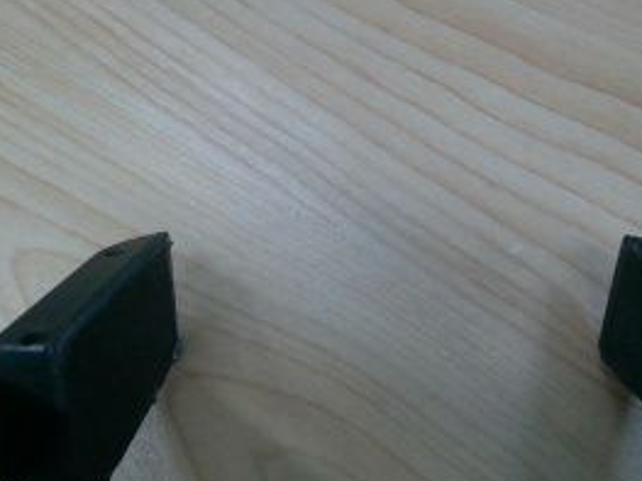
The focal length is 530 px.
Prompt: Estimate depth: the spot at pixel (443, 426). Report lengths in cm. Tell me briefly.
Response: The spot at pixel (443, 426) has a depth from the camera of 9.4 centimeters.

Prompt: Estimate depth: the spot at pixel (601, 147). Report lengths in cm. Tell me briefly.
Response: The spot at pixel (601, 147) has a depth from the camera of 12.1 centimeters.

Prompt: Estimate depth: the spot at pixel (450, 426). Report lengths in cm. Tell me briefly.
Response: The spot at pixel (450, 426) has a depth from the camera of 9.4 centimeters.

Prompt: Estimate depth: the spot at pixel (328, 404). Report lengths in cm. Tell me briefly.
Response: The spot at pixel (328, 404) has a depth from the camera of 9.7 centimeters.

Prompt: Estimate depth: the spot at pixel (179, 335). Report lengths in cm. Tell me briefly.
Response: The spot at pixel (179, 335) has a depth from the camera of 10.4 centimeters.

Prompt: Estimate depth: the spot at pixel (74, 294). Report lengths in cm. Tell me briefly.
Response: The spot at pixel (74, 294) has a depth from the camera of 7.1 centimeters.

